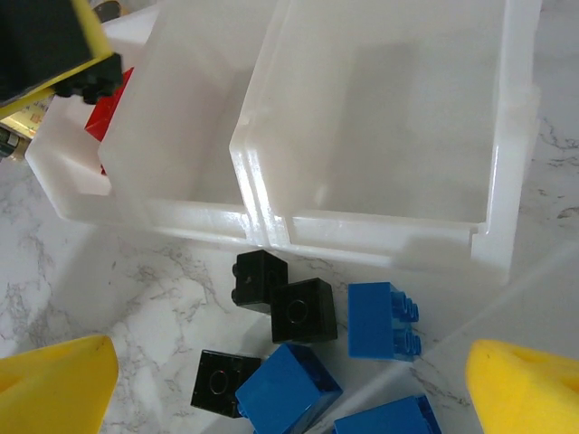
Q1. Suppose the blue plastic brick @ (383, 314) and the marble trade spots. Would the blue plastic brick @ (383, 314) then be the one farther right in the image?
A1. no

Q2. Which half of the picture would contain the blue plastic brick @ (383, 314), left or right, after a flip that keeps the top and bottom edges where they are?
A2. left

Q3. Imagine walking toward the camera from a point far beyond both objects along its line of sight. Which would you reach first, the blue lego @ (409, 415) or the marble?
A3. the marble

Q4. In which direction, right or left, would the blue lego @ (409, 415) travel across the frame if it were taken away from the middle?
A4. right

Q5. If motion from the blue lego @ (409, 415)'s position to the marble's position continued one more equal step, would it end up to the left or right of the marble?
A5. left

